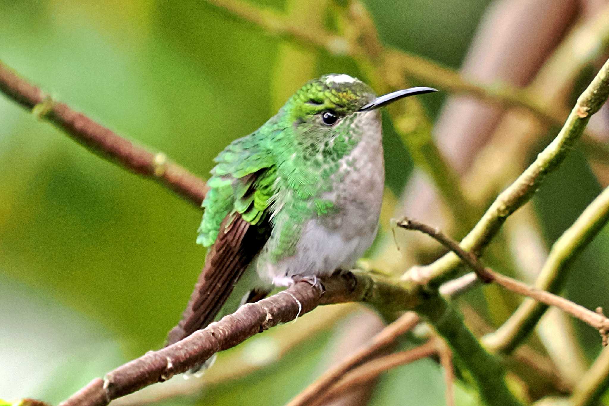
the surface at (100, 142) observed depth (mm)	202
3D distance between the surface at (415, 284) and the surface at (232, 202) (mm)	42
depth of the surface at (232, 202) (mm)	200
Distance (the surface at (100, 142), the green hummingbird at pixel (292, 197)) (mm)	40
